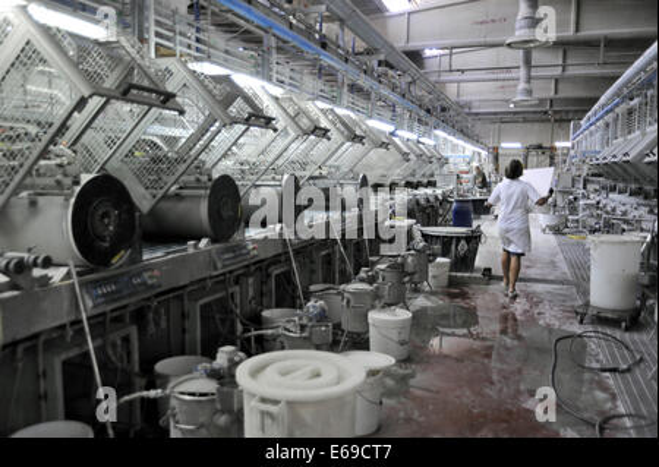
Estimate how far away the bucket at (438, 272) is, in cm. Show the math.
Edge pixels: (440, 257), (437, 291)
Actual span ~ 41.3 cm
Apparent span = sqrt((440 - 437)**2 + (291 - 257)**2) = 34 px
Focal length ~ 520 px
Distance = focal length * actual span / apparent span = 520 * 41.3 / 34 = 631.6 cm
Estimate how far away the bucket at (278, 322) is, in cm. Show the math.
Edge pixels: (279, 307), (279, 349)
Actual span ~ 31.8 cm
Apparent span = 349 - 307 = 42 px
Distance = focal length * actual span / apparent span = 520 * 31.8 / 42 = 393.7 cm
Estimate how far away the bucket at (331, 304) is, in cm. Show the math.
Edge pixels: (333, 284), (333, 323)
Actual span ~ 34.2 cm
Apparent span = 323 - 284 = 39 px
Distance = focal length * actual span / apparent span = 520 * 34.2 / 39 = 456.0 cm
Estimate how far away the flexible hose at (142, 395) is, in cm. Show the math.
Edge pixels: (117, 400), (166, 392)
Actual span ~ 22.4 cm
Apparent span = sqrt((166 - 117)**2 + (400 - 392)**2) = 50 px
Distance = focal length * actual span / apparent span = 520 * 22.4 / 50 = 233.0 cm
